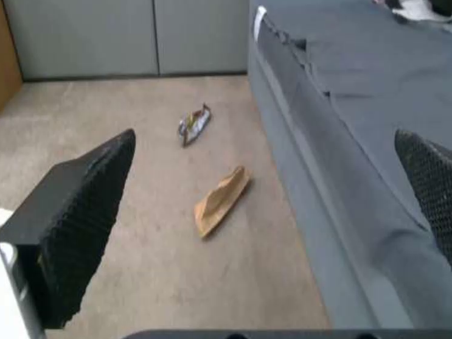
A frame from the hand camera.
Q1. So how long's the brown paper scrap, in centimetres? A rough figure will do. Just the number.
A1. 20

Q2. Can the hand, opened 9 cm, get around the brown paper scrap? True or false?
A2. True.

Q3. Quick check: how far is the wrapper from the brown paper scrap, in centimetres? A rough figure will do. Just the number.
A3. 34

